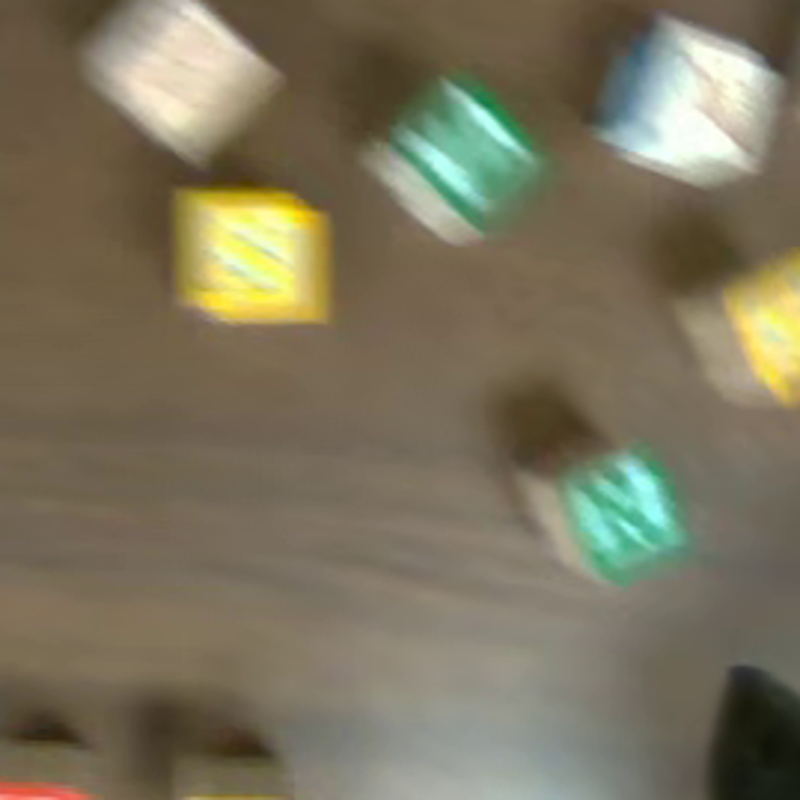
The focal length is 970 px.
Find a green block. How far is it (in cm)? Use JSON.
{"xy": [614, 492], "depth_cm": 28.1}
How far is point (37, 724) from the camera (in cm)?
29.0
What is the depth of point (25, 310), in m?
0.283
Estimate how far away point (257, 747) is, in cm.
30.1
